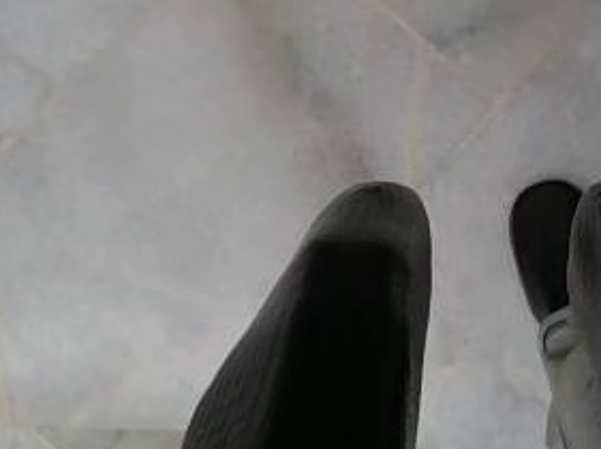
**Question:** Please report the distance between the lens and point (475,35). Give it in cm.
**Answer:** 65.5 centimetres

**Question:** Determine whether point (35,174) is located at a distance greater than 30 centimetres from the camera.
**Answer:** yes

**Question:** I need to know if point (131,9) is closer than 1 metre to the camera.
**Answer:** yes

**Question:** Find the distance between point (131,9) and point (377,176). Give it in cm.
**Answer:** 24.6 centimetres

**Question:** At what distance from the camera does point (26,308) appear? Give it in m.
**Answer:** 0.780 metres

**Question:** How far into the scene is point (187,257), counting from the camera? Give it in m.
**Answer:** 0.736 metres

